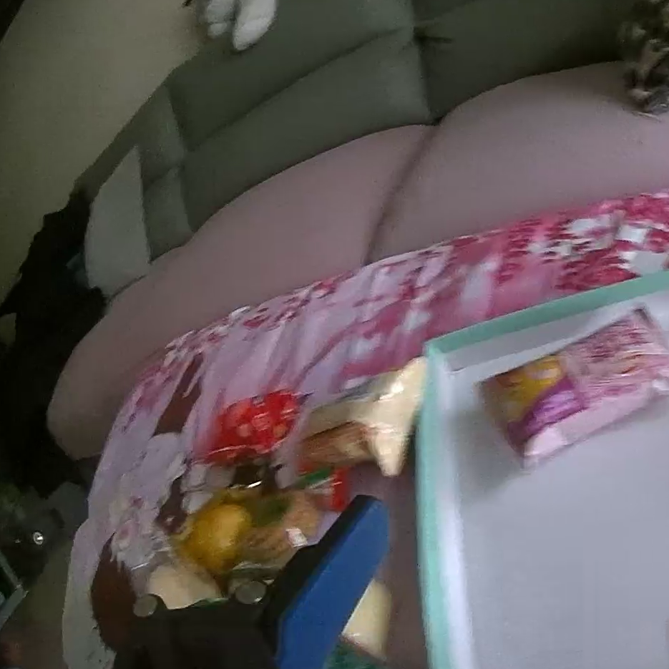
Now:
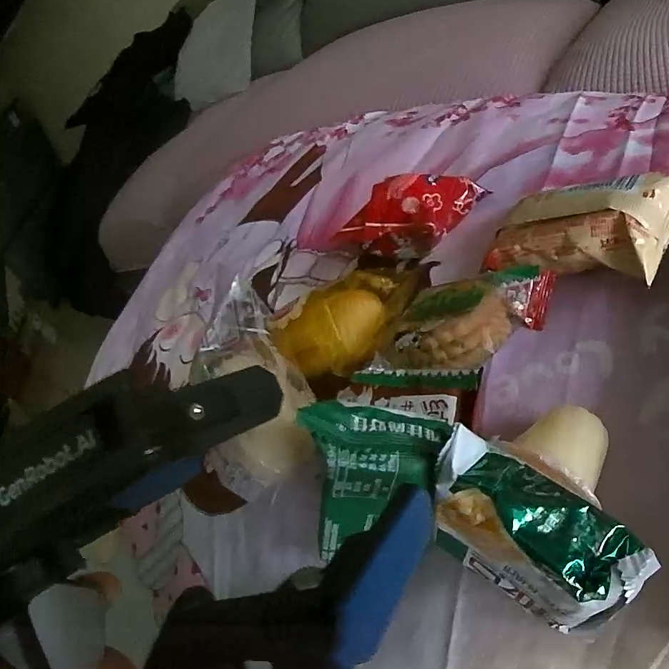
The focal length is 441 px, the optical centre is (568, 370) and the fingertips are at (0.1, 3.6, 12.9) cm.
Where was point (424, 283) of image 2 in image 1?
[269, 490]
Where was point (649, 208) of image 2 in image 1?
[382, 408]
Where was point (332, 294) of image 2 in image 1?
[208, 513]
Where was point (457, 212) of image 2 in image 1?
[287, 419]
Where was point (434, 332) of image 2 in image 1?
[264, 538]
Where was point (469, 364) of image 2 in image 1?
[285, 559]
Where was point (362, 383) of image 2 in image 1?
[239, 575]
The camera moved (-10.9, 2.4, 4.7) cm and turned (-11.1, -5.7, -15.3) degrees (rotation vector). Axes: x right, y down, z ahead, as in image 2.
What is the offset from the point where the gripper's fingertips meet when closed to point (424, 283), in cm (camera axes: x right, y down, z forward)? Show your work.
Match in image 1: (269, 490)
Lens distortion: too large to triangulate
Depth by eye ≈ 23.3 cm
Right of the camera ≈ -8.0 cm
Down from the camera ≈ -4.9 cm
Offset = (right, down, depth) - fingertips = (-8.0, -4.9, 23.3) - (0.1, 3.6, 12.9) = (-8.1, -8.5, 10.4) cm
Between the fingers? no
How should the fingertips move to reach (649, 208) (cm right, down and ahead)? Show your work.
Match in image 1: (382, 408)
Lens distortion: too large to triangulate
Depth by eye ≈ 17.8 cm
Right of the camera ≈ 3.5 cm
Down from the camera ≈ -7.0 cm
Offset = (right, down, depth) - fingertips = (3.5, -7.0, 17.8) - (0.1, 3.6, 12.9) = (3.4, -10.6, 4.9) cm
Between the fingers? no
